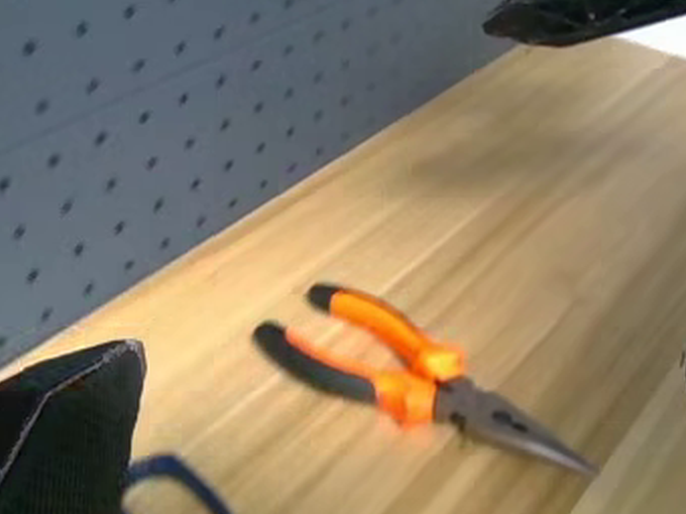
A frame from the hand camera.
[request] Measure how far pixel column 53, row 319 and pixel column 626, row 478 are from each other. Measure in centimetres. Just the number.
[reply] 27.0
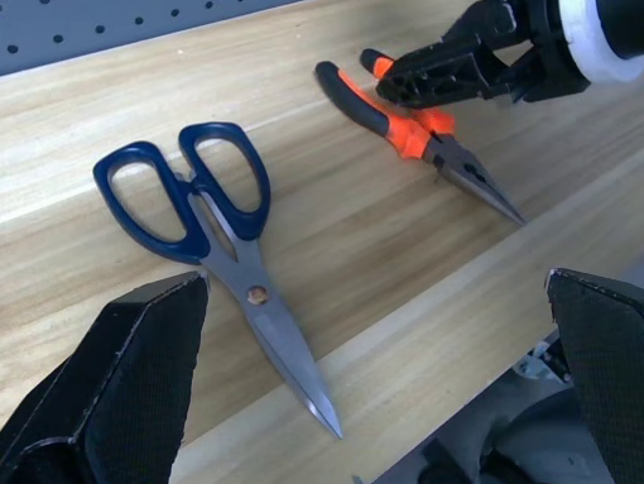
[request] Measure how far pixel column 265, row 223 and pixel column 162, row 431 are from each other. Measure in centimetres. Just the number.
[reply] 19.8
